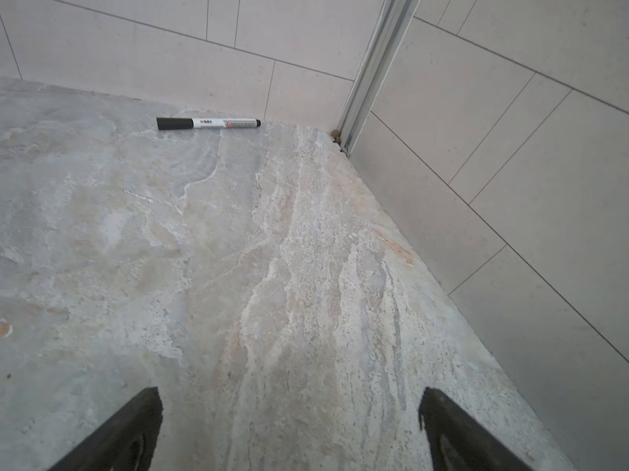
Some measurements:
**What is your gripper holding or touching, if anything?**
Nothing

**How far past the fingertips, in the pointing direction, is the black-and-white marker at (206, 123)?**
Approximately 31.6 cm.

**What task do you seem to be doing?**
You may be about to reach for the marker on the stone-patterned surface, though the task isn't clear yet.

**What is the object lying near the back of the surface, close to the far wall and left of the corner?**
A black and white marker

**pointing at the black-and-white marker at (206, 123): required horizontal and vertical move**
The move is 10.9 cm to the left and 6.4 cm up.

